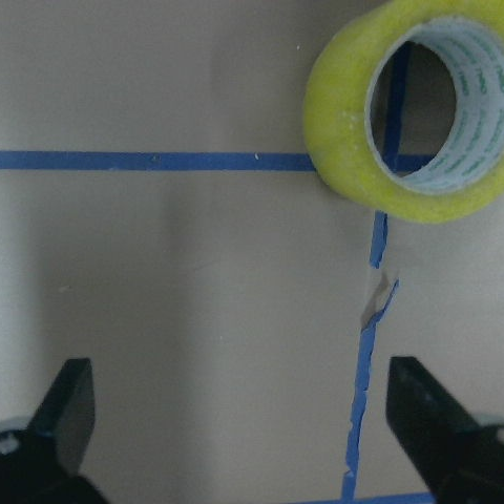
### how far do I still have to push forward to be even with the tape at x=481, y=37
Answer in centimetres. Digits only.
10.5

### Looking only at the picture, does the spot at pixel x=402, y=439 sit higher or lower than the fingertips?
lower

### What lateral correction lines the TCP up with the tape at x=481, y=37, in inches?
4.7 to the right

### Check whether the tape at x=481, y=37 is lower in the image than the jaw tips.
no

